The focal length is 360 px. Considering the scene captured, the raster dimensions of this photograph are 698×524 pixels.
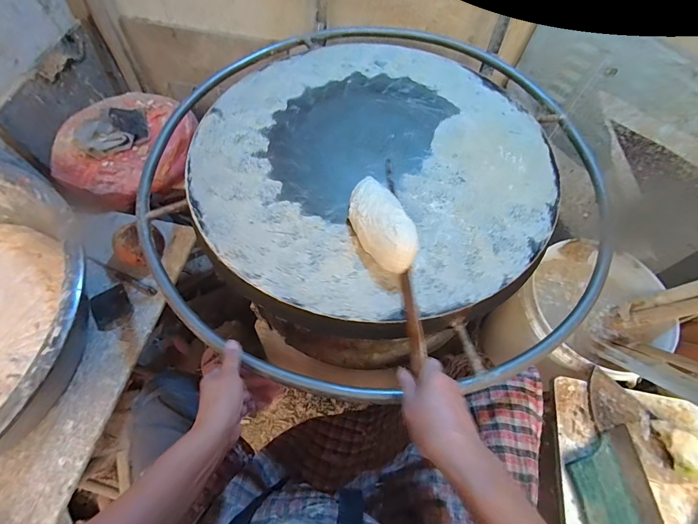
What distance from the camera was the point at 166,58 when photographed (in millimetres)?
1112

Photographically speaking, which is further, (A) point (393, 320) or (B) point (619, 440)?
(B) point (619, 440)

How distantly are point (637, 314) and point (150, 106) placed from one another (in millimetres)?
1182

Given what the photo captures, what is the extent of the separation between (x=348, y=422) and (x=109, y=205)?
0.717 m

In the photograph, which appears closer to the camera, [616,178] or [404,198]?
[404,198]

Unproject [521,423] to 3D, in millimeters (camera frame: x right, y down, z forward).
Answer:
(239, 222, 493)

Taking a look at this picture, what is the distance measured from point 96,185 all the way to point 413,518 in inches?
33.80

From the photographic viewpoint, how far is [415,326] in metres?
0.446

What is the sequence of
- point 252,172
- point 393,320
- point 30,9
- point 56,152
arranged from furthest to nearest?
point 30,9 → point 56,152 → point 252,172 → point 393,320

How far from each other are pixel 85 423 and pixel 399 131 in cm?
74.0

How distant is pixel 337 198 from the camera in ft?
1.888

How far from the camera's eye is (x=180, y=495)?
0.343 meters

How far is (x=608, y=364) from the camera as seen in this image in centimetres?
68.6

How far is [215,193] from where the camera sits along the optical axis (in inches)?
22.80

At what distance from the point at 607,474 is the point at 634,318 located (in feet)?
1.131

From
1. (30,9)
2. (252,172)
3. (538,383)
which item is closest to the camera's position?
(538,383)

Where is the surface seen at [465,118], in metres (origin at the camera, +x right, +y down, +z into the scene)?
(0.223, -0.273, 0.679)

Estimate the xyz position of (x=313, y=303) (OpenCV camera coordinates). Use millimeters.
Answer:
(-49, 58, 490)

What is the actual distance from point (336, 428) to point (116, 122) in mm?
830

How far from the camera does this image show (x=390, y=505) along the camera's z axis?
0.504m

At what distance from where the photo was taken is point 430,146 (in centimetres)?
64.0

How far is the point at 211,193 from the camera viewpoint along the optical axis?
22.77 inches
